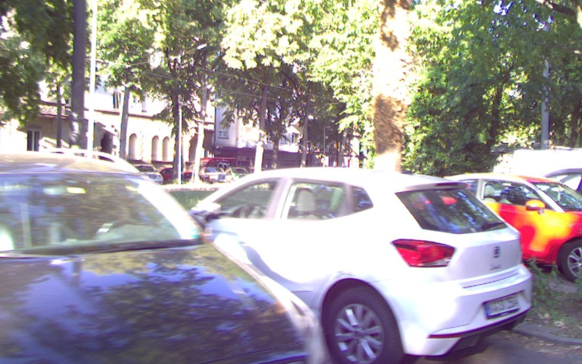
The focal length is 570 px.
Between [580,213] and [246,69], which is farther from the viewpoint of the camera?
[246,69]

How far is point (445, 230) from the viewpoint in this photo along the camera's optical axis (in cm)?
402

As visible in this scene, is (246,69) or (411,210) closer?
(411,210)

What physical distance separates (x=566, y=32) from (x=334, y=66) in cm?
1311

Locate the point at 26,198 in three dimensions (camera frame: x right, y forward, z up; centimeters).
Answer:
(-152, 317, -9)

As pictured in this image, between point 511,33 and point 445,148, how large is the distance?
11937 mm

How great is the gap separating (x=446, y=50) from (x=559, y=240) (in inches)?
908

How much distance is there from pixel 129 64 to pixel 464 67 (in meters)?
15.7

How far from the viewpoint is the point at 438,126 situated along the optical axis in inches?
1109

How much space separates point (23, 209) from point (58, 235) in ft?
0.87

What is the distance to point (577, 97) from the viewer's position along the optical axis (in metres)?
27.5

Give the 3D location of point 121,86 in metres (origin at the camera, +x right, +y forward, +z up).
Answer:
(-8.61, 28.34, 4.68)

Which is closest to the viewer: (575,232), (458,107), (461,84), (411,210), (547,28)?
(411,210)

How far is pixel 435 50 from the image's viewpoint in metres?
28.8

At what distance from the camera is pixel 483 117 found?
2428 centimetres

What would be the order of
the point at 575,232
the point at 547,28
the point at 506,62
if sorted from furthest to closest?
the point at 506,62 → the point at 547,28 → the point at 575,232

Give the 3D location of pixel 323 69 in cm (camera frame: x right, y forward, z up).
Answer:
(171, 3070, 580)

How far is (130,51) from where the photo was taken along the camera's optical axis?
27.6 m

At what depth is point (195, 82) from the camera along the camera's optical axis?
125 ft

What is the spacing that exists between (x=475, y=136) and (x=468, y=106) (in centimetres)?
124

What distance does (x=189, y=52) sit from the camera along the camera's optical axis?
37.0 meters

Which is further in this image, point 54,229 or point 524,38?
point 524,38

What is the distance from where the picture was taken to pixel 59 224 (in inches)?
126
